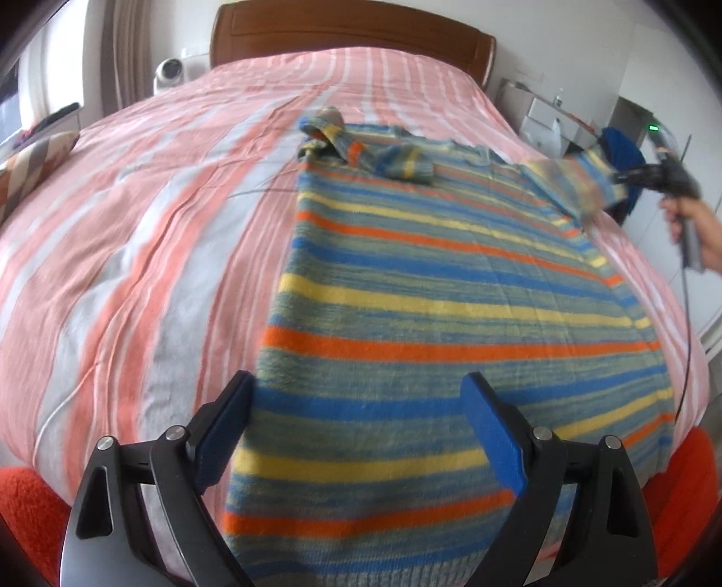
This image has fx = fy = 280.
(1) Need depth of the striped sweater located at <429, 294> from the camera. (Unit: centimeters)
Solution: 15.2 cm
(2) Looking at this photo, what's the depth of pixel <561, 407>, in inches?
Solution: 4.6 in
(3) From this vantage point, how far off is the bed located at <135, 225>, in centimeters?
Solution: 15.7 cm
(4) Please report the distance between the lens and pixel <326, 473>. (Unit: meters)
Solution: 0.091 m
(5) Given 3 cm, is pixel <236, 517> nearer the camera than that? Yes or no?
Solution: No
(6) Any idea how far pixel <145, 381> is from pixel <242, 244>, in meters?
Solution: 0.098 m
